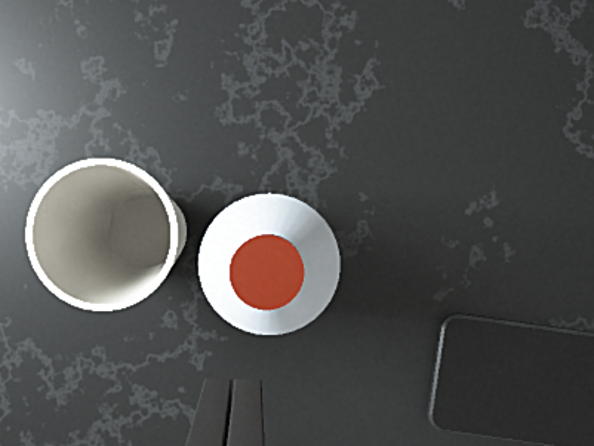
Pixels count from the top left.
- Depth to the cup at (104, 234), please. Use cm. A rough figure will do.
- Approximately 36 centimeters
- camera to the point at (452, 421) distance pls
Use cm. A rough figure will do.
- Approximately 36 centimeters
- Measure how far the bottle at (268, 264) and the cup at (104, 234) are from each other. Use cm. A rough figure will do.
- Approximately 17 centimeters
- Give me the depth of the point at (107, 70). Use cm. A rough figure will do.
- Approximately 37 centimeters
